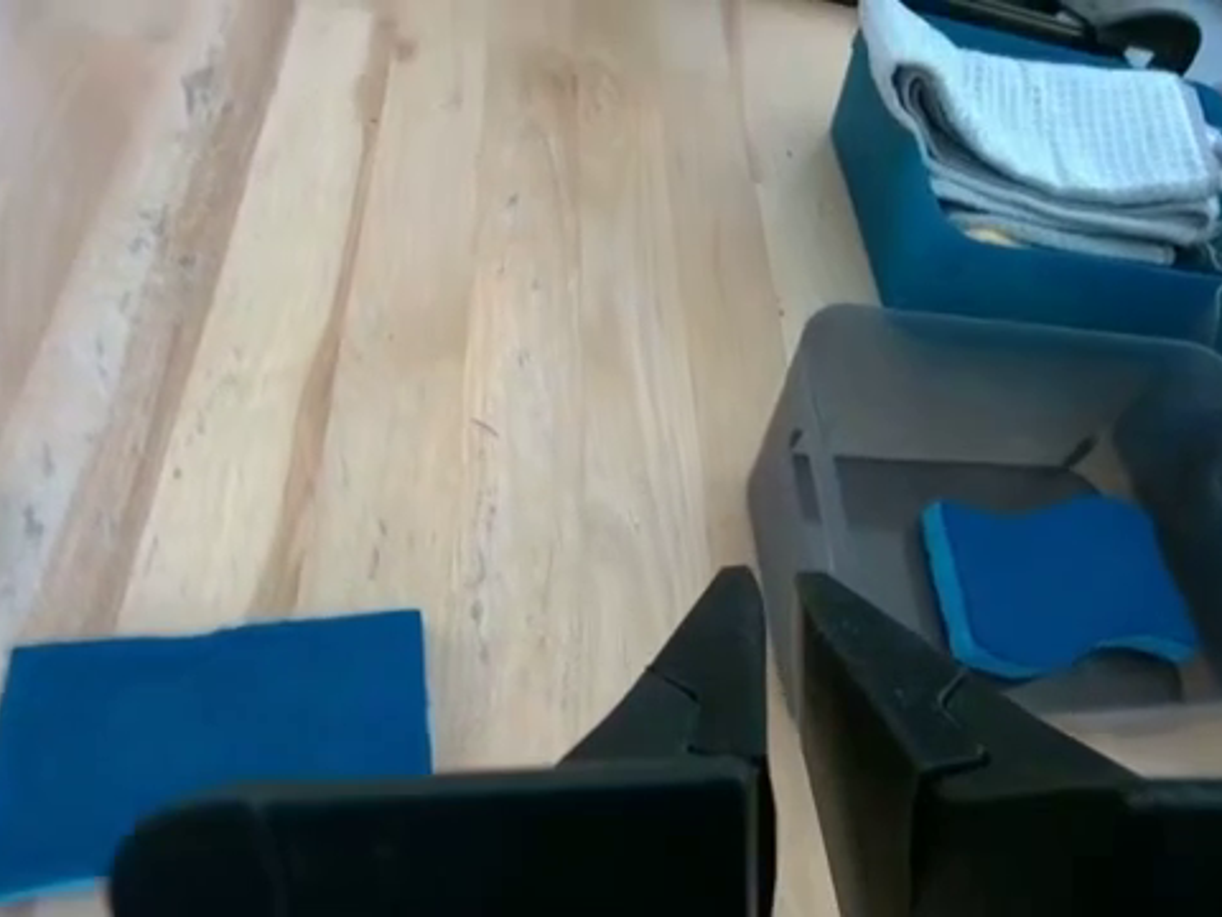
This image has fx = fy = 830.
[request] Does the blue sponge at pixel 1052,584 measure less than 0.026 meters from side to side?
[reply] no
